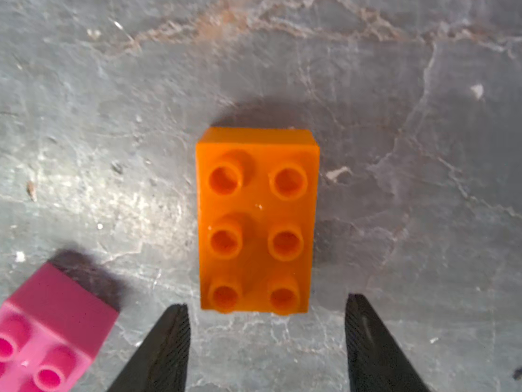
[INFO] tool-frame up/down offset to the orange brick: 0.035m up.
